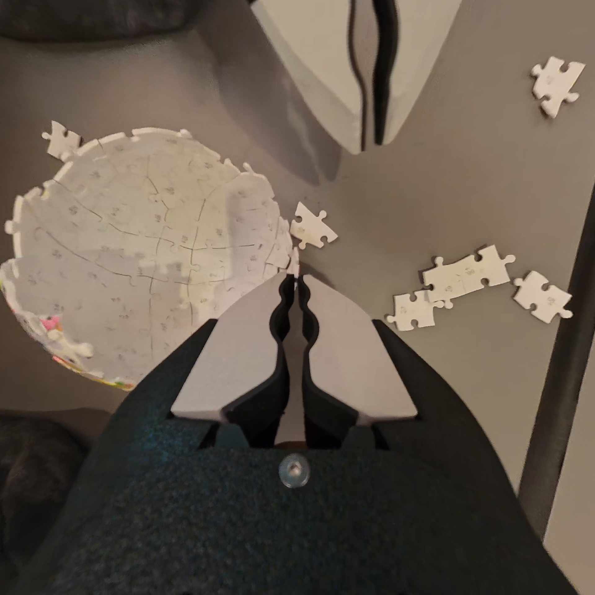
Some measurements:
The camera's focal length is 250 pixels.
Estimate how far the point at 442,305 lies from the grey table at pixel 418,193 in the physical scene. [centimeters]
8.6 centimeters.

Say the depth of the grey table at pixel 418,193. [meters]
0.190 meters.

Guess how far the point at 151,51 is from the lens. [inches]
8.3 inches.

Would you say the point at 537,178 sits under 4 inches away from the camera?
No.

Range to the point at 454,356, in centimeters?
18.7 centimeters.

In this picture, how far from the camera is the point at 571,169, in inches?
7.0 inches.

